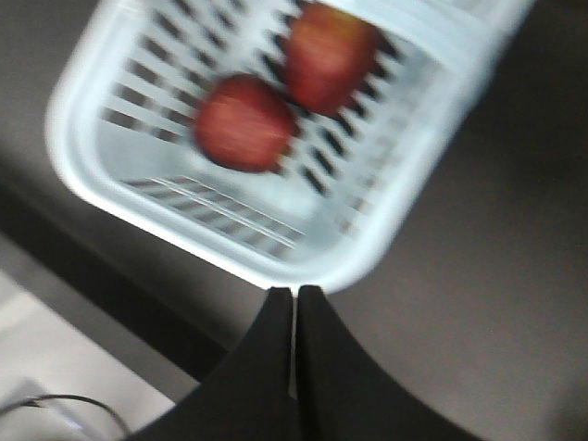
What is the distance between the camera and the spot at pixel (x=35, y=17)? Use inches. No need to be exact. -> 17 inches
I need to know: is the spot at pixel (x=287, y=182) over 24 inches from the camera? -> no
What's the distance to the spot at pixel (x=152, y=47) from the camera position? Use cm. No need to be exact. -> 31 centimeters
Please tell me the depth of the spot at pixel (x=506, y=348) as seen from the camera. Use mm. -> 383 millimeters
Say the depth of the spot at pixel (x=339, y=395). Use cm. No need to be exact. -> 7 centimeters
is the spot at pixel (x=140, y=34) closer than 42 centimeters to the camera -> yes
